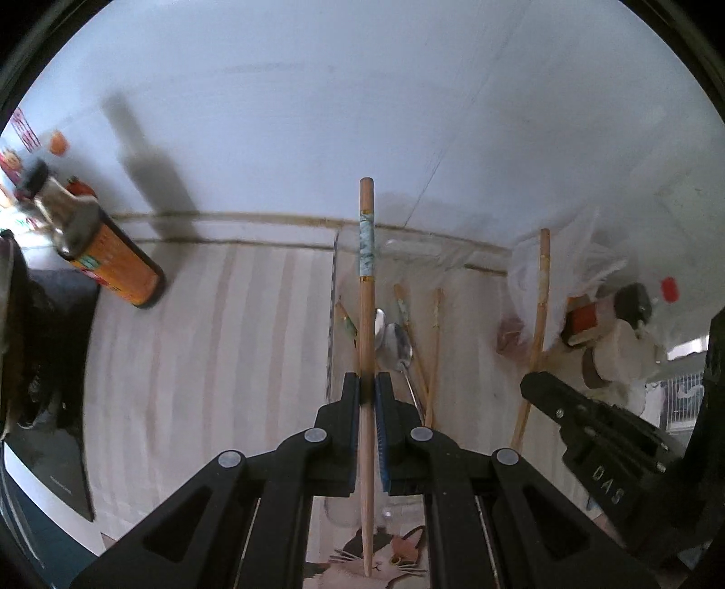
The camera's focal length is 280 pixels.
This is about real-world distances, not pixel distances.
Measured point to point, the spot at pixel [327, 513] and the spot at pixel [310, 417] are 12 cm apart.
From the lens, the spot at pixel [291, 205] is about 29 cm away.
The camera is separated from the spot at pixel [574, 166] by 18 cm.
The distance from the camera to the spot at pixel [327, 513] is 25 cm.
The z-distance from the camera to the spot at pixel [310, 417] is 29 cm.
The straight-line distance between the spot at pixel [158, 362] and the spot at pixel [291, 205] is 25 cm.
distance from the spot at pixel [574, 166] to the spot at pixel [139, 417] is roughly 56 cm
